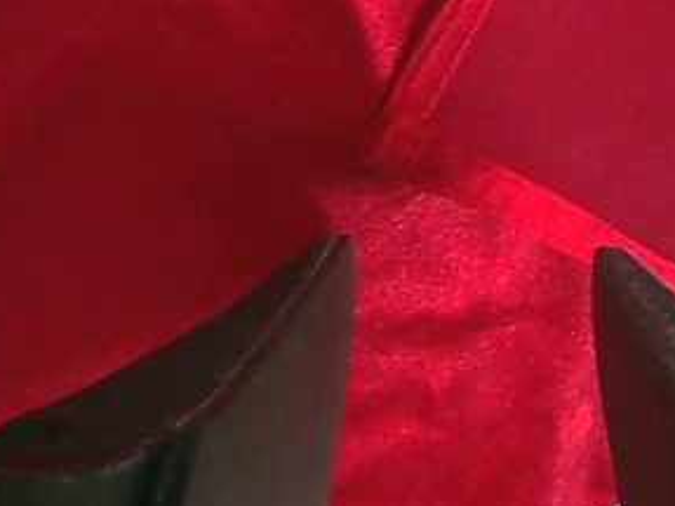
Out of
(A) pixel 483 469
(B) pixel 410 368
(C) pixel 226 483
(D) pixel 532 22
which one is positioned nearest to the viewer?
(C) pixel 226 483

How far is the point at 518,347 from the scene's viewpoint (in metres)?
0.197

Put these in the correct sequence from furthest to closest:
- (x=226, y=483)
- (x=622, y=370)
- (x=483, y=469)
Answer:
(x=483, y=469), (x=622, y=370), (x=226, y=483)

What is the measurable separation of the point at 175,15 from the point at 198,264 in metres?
0.041

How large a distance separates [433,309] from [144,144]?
7.0 centimetres

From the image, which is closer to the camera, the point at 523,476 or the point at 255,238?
the point at 255,238

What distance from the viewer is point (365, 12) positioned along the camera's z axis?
0.134m

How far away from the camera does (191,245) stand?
0.472 feet

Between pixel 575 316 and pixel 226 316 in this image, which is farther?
pixel 575 316

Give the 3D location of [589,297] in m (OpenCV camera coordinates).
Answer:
(0.055, 0.010, 0.199)

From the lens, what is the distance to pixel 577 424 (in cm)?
22.4

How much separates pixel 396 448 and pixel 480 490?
0.116 ft

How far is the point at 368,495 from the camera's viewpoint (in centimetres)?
19.9

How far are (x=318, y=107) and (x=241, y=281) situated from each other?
0.032 metres

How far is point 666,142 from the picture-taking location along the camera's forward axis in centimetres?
18.1

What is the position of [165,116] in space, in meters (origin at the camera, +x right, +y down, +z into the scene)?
(-0.023, -0.019, 0.130)

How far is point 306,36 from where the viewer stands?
0.132 meters

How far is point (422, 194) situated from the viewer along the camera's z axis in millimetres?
160

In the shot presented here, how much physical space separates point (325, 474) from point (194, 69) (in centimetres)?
5.7

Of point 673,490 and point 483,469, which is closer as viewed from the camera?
point 673,490

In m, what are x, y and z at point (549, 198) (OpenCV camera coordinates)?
(0.041, -0.010, 0.174)

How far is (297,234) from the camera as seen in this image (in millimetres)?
153
